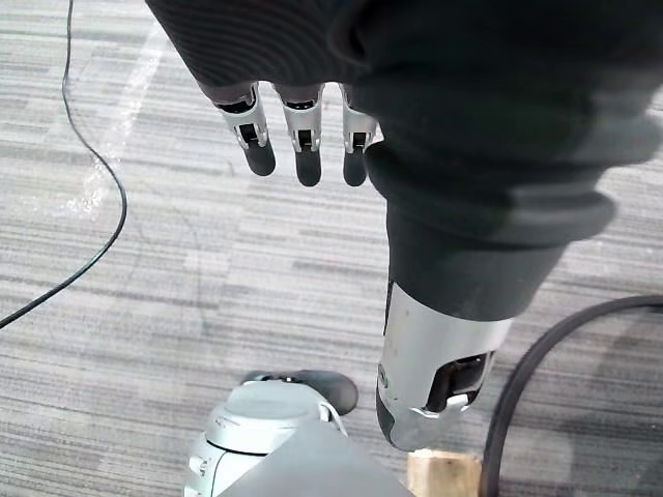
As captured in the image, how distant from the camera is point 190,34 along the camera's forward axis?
2.90 inches

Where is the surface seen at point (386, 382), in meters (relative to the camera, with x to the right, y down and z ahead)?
(0.017, 0.046, 0.116)

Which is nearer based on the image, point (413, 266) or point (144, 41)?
point (413, 266)

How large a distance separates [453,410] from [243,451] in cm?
17.3

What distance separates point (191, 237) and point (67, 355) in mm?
288

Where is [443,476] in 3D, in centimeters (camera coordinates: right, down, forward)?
(16.3, 34.5, 49.5)

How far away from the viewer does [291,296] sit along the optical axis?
58.0 cm

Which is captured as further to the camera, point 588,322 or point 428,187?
point 588,322

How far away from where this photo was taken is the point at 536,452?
0.503 metres

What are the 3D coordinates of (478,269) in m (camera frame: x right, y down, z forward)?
(0.032, 0.003, 0.072)

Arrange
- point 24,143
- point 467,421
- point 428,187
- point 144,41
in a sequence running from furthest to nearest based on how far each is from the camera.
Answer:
point 144,41 > point 24,143 > point 467,421 > point 428,187

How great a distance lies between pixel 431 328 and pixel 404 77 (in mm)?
63

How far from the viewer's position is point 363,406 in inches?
20.51

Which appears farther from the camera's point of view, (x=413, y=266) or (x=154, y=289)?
(x=154, y=289)

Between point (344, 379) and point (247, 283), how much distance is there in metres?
0.248

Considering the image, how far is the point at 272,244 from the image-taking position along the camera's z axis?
24.10 inches

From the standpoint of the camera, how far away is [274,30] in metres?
0.067

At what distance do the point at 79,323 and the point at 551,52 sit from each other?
0.735m

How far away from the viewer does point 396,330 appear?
100 mm

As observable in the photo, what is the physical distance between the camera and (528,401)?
1.723 feet

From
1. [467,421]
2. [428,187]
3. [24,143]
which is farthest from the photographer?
[24,143]

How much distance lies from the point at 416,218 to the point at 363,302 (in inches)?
20.15

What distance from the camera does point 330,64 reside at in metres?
0.072
